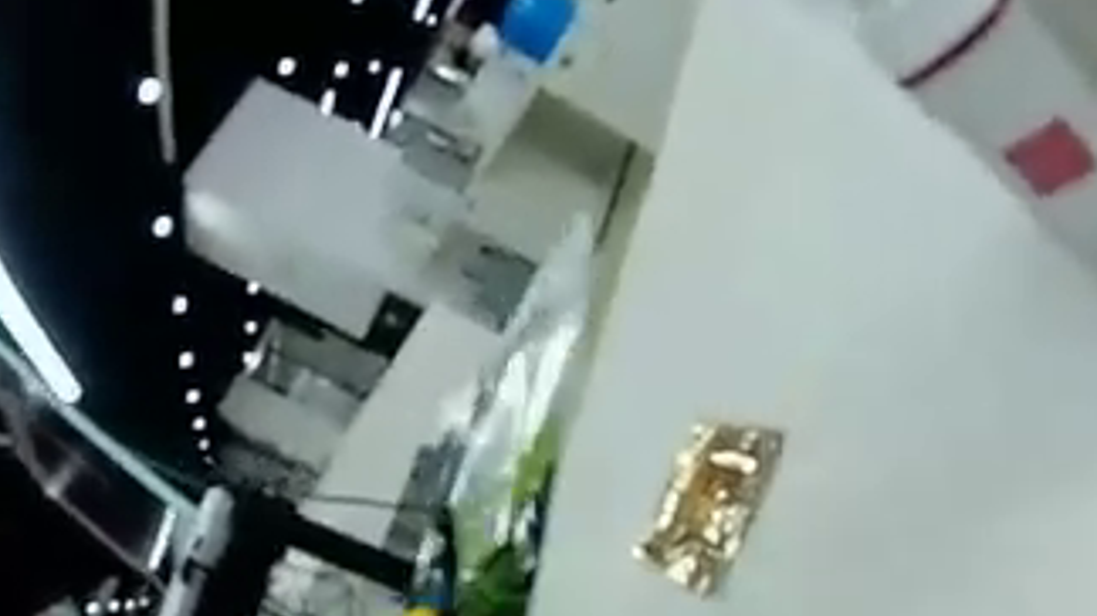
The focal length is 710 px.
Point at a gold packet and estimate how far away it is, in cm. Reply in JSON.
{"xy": [719, 485], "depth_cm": 25.3}
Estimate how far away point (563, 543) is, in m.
0.366
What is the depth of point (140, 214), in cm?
425.9
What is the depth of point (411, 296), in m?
4.358
